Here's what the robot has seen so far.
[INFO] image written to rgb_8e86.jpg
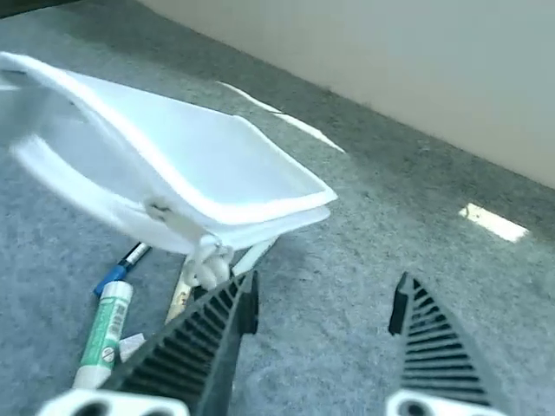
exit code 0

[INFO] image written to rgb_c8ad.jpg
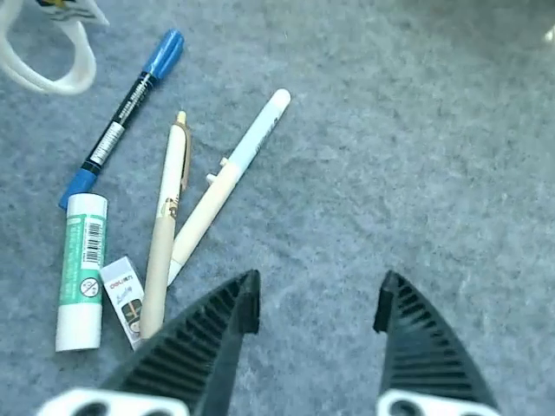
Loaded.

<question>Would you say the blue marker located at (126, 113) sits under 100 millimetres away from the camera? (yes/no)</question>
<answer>No</answer>
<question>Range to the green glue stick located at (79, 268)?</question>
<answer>Approx. 198 millimetres</answer>
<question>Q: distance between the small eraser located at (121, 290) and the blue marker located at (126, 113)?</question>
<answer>Approx. 110 millimetres</answer>
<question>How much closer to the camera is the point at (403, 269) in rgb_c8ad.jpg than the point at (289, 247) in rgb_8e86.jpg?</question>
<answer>121 millimetres</answer>
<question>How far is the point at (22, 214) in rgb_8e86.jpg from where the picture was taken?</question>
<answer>Approx. 329 millimetres</answer>
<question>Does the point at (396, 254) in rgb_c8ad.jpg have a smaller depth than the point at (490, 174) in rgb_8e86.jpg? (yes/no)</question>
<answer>Yes</answer>
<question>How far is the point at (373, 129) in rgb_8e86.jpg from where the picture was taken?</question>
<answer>Approx. 483 millimetres</answer>
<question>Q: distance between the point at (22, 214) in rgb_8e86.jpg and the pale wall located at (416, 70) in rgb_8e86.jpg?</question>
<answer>Approx. 437 millimetres</answer>
